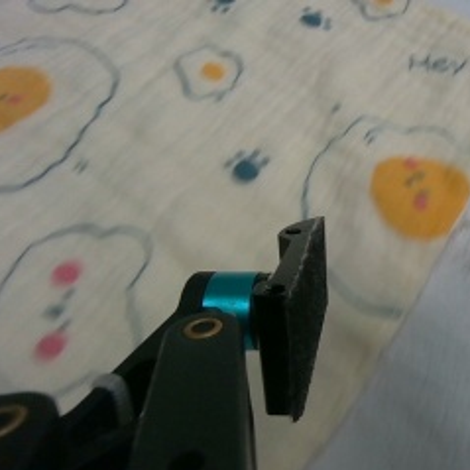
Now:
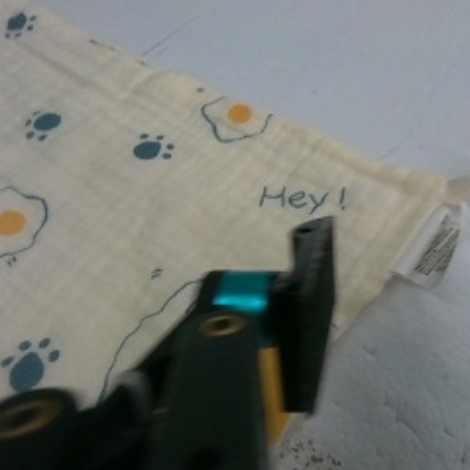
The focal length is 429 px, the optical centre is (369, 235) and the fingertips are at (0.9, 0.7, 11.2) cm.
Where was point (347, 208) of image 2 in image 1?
out of view
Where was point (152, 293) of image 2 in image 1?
[334, 124]
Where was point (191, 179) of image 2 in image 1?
[350, 46]
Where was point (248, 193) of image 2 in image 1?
[399, 59]
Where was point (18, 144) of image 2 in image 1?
[206, 17]
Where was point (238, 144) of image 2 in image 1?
[384, 22]
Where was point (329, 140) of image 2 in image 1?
[464, 21]
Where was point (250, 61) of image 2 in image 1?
out of view
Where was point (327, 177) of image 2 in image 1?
[465, 49]
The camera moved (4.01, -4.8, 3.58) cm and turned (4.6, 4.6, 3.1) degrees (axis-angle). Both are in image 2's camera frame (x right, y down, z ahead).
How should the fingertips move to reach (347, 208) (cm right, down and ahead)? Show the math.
Match in image 1: out of view, so can't triangulate
Estimated depth ≈ 16.1 cm
Right of the camera = (x − centre x) × depth ÷ focal length = (347 − 369) × 16.1 ÷ 429 = -0.8 cm
Down from the camera = (y − centre y) × depth ÷ focal length = (208 − 235) × 16.1 ÷ 429 = -1.0 cm
Offset = (right, down, depth) − fingertips = (-0.8, -1.0, 16.1) − (0.9, 0.7, 11.2) = (-1.7, -1.7, 4.9) cm
Between the fingers? no
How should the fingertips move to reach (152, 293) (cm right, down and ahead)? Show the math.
Match in image 1: (334, 124)
Lens distortion: small
Without the rotation = (334, 124) rotated by (-4.6, -4.6, -3.1) degrees = (295, 162)
Parallax in x = 295 − 152 = 143 px
Pixels from centre = 295 − 369 = -74 px
Depth = (focal length × move right − pixels from centre × move ahead) ÷ parallax = (429 × 4.01 − (-74) × 3.58) ÷ 143 = (1720.29 − (-264.92)) ÷ 143 = 1985.21 ÷ 143 = 13.9 cm
Right of the camera = (x − centre x) × depth ÷ focal length = (152 − 369) × 13.9 ÷ 429 = -7.0 cm
Down from the camera = (y − centre y) × depth ÷ focal length = (293 − 235) × 13.9 ÷ 429 = 1.9 cm
Offset = (right, down, depth) − fingertips = (-7.0, 1.9, 13.9) − (0.9, 0.7, 11.2) = (-7.9, 1.2, 2.7) cm
Between the fingers? no
